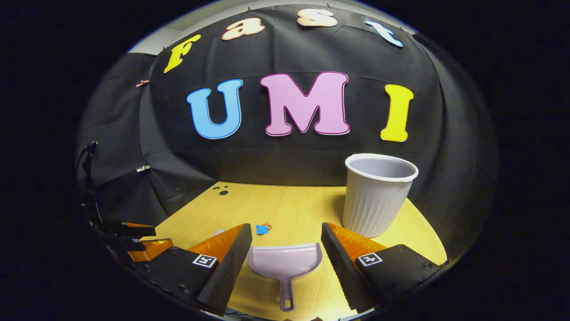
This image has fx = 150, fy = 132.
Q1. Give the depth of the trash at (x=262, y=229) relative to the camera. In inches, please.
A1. 16.7

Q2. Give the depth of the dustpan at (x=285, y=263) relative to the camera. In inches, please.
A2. 11.6

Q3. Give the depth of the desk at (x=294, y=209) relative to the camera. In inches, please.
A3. 21.9

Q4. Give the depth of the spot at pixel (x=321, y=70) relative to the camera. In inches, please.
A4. 17.7

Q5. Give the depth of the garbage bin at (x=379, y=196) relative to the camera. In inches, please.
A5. 10.7

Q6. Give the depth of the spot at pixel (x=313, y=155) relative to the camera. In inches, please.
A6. 25.4

